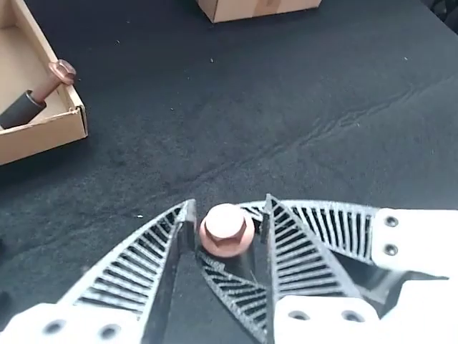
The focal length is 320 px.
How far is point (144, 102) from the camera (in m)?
0.268
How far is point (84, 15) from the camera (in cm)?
29.2
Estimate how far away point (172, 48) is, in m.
0.296
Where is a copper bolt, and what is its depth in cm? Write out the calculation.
Location: (62, 73)
Edge pixels: (31, 91), (71, 66)
Apparent span = sqrt((71 - 31)**2 + (91 - 66)**2) = 47 px
True span ~ 3.4 cm
Distance = focal length * true span / apparent span = 320 * 3.4 / 47 = 23.1 cm
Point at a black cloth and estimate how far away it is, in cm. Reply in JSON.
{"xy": [326, 103], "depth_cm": 30.6}
